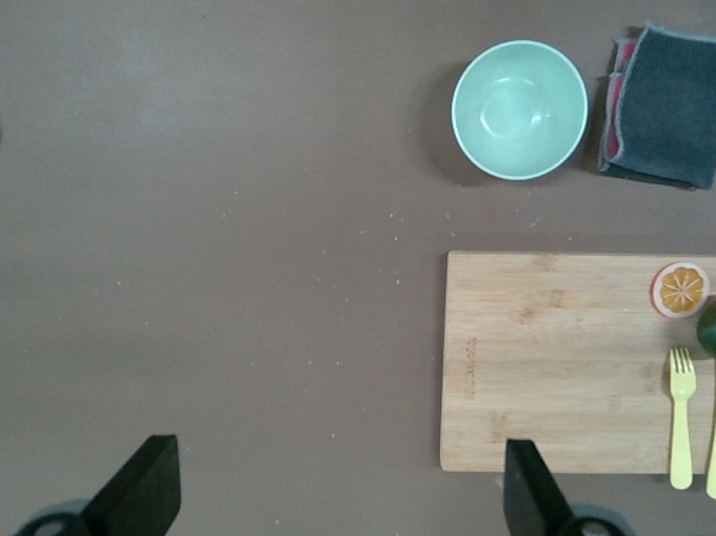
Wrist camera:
<question>What is the lateral distance, with direction, from the gripper tips to the wooden cutting board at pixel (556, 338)?</question>
<answer>right: 191 mm</answer>
<question>If the gripper moves 850 mm in the direction it points, is it still short of the wooden cutting board, or not? Return a boolean.</question>
<answer>false</answer>
